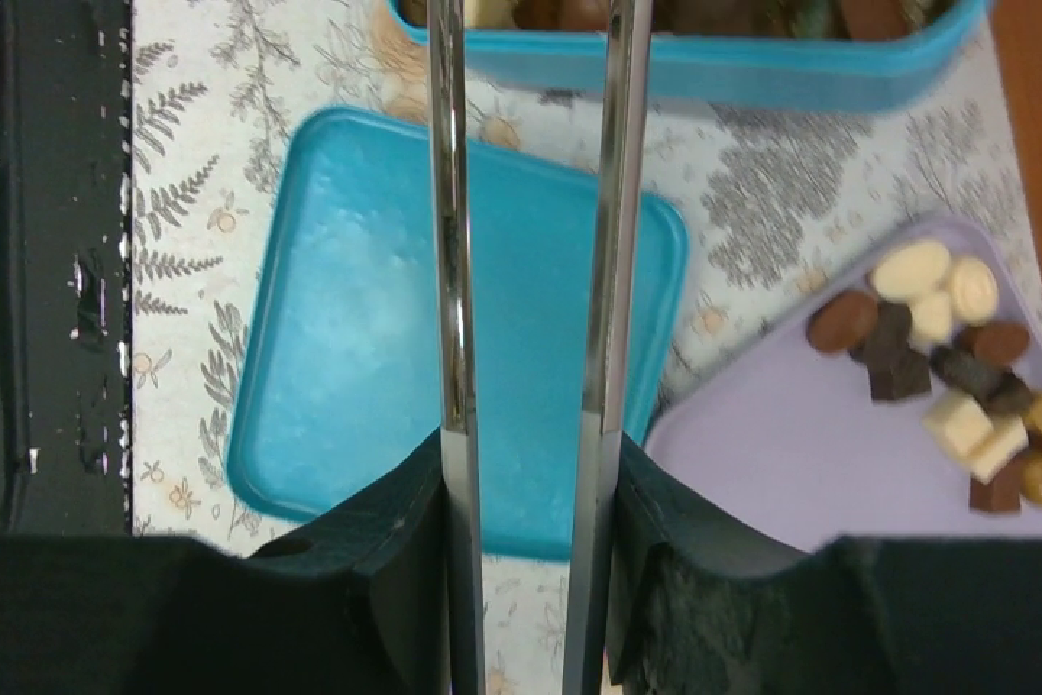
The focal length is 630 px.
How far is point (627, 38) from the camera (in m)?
0.093
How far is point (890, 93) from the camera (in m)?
0.181
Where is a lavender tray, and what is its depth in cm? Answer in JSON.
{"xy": [819, 462], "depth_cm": 33.4}
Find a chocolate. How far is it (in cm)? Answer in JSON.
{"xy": [841, 325], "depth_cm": 30.4}
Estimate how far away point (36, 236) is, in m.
0.259
